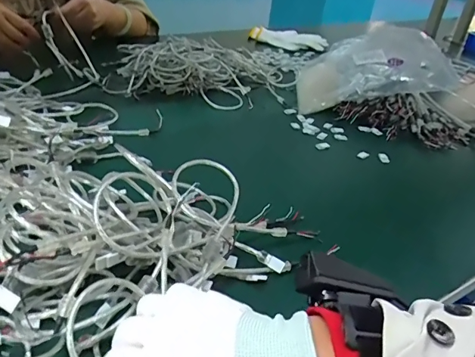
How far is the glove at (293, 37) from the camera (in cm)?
122.2
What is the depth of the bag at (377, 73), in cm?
85.9
